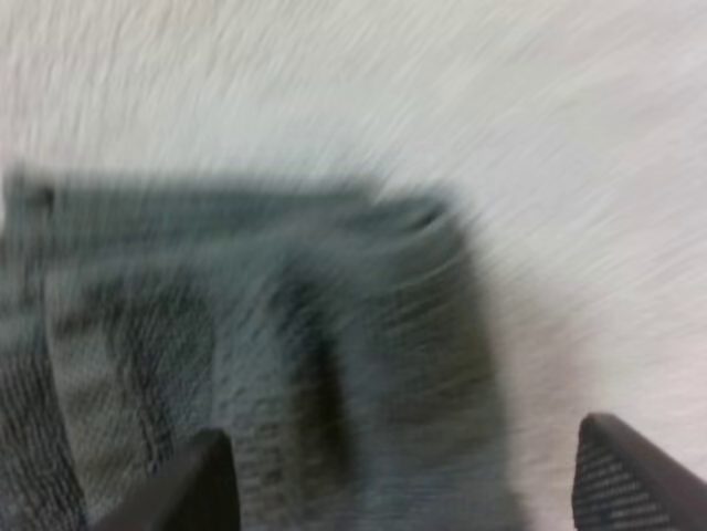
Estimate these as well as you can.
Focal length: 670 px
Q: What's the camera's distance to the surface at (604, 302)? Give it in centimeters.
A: 15.3 centimeters or so.
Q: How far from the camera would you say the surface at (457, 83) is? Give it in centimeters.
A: About 14.9 centimeters from the camera.
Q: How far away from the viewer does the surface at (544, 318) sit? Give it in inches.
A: About 6.1 inches.
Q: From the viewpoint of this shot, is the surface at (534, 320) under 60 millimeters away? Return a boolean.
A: false
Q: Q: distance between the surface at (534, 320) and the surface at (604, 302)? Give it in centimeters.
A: It comes to 1.6 centimeters.
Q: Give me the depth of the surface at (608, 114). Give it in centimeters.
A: 15.0 centimeters or so.
